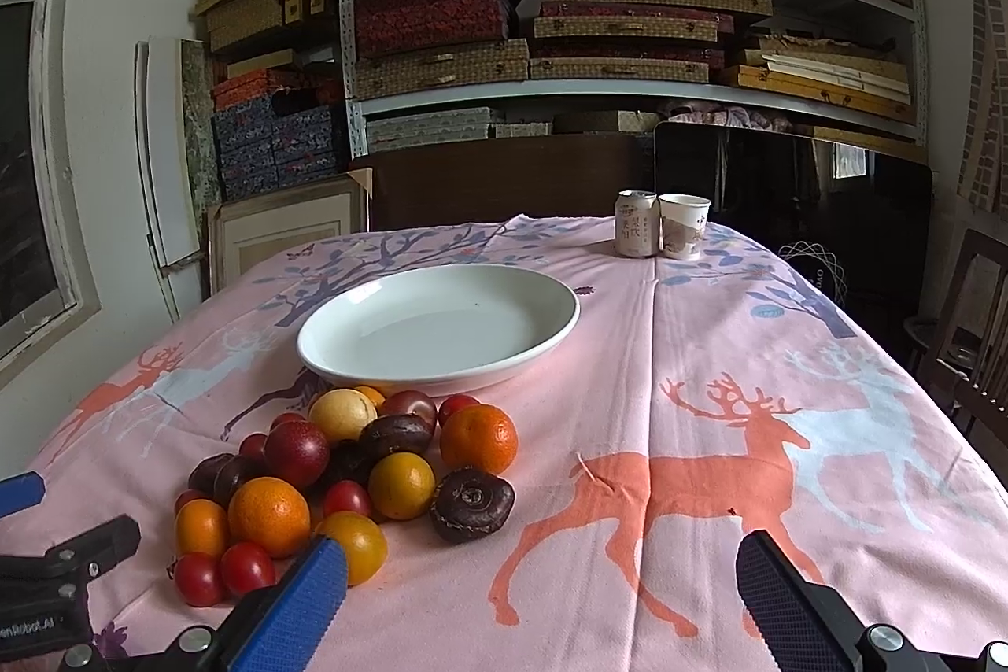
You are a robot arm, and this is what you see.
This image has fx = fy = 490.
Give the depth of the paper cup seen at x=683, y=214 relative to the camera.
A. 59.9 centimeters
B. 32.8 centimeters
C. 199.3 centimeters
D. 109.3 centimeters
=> A. 59.9 centimeters
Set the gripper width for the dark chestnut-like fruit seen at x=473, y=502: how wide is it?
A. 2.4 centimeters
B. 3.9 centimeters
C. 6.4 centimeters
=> B. 3.9 centimeters
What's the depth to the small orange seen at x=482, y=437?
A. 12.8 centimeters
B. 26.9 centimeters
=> B. 26.9 centimeters
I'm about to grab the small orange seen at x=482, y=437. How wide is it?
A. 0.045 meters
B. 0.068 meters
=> A. 0.045 meters
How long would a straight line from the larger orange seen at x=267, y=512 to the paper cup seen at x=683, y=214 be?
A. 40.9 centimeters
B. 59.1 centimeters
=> B. 59.1 centimeters
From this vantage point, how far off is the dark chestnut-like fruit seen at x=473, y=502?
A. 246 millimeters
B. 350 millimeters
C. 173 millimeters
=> A. 246 millimeters
